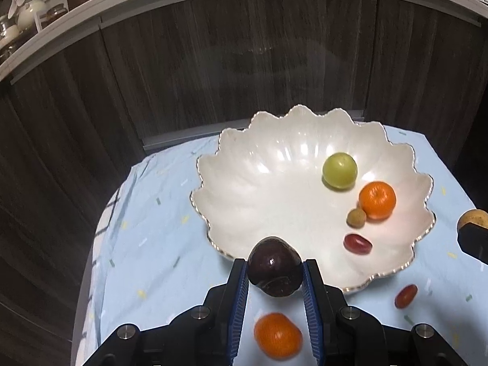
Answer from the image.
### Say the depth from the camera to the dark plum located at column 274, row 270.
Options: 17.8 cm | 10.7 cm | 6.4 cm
10.7 cm

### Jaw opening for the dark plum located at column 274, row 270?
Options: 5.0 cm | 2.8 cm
2.8 cm

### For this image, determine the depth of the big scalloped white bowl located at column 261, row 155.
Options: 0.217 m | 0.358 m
0.358 m

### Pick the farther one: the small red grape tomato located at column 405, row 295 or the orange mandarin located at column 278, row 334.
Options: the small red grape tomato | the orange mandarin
the small red grape tomato

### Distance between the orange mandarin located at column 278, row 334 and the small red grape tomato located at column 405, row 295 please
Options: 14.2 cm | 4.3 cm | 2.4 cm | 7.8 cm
14.2 cm

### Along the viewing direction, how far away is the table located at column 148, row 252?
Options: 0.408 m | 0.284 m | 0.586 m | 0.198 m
0.284 m

